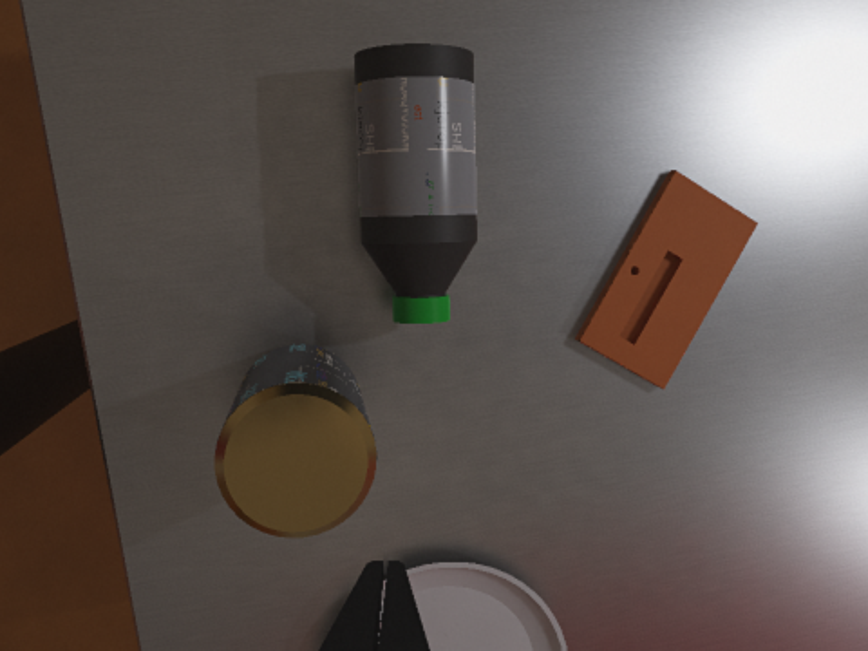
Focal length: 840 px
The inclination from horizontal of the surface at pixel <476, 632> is 0 degrees.
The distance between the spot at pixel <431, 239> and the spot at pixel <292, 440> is 12.1 centimeters.
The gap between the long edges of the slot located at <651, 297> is 1.1 centimeters.
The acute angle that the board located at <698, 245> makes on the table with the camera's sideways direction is 60 degrees.
